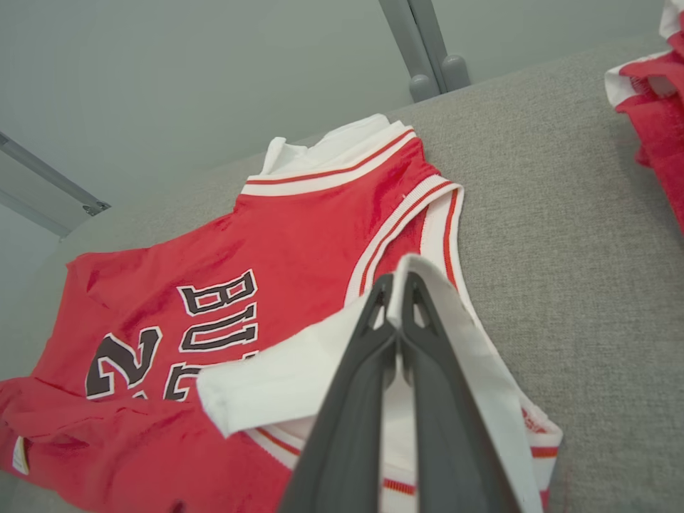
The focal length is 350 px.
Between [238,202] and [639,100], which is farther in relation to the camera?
[238,202]

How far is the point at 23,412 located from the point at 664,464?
1.225ft

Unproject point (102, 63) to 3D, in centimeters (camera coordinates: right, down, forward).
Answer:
(-42.4, -34.4, 65.4)

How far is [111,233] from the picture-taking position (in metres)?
0.48

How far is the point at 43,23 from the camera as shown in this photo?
610 millimetres

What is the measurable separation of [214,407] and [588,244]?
177mm

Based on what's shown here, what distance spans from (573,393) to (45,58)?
92.8 cm

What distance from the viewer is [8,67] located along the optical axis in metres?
0.70

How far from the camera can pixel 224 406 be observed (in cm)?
14.6

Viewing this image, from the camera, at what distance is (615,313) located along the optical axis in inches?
5.05

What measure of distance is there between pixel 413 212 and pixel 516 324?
8.5 centimetres

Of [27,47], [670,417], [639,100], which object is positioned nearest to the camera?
[670,417]

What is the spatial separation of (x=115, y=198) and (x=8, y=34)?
1.417 feet

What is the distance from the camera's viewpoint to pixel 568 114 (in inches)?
7.79

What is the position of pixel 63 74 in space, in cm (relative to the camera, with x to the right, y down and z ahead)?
(-52.0, -34.1, 69.1)

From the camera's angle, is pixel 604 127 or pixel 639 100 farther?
pixel 604 127

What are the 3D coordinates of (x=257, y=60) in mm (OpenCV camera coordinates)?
(-139, -325, 594)

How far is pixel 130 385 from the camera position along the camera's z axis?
0.24 meters

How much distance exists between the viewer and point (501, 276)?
0.16 m

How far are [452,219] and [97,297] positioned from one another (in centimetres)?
29.8

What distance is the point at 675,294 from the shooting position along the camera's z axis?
120 mm

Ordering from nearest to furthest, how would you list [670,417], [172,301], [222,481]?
[670,417] → [222,481] → [172,301]

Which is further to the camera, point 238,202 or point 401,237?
point 238,202
